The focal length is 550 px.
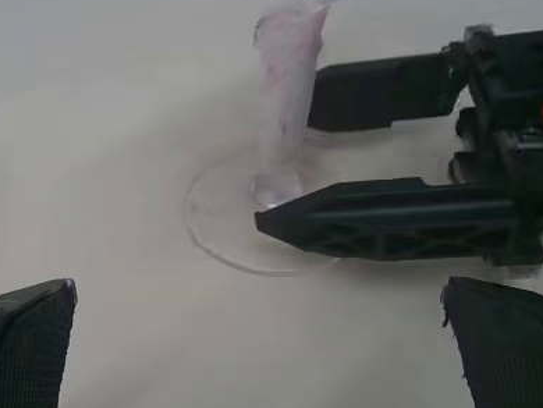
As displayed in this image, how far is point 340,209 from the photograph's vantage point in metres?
0.175

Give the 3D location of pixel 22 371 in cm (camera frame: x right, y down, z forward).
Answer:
(-3.4, 2.3, 7.1)

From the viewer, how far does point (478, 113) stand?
0.656ft

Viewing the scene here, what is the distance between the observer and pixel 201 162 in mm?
253

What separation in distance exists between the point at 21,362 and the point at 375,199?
12.5 centimetres

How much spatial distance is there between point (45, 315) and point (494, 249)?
0.144 m

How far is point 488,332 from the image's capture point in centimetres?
8.9

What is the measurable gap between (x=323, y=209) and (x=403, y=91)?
3.34 inches

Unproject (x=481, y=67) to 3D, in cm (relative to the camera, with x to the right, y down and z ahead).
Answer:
(7.1, -4.7, 19.8)

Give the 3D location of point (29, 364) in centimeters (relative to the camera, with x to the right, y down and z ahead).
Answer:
(-3.4, 2.3, 7.4)

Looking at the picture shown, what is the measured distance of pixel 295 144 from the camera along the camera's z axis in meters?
0.205

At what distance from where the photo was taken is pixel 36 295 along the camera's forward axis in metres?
0.082

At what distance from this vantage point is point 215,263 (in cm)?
21.4

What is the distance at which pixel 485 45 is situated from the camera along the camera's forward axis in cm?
20.5

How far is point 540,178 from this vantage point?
0.170 metres
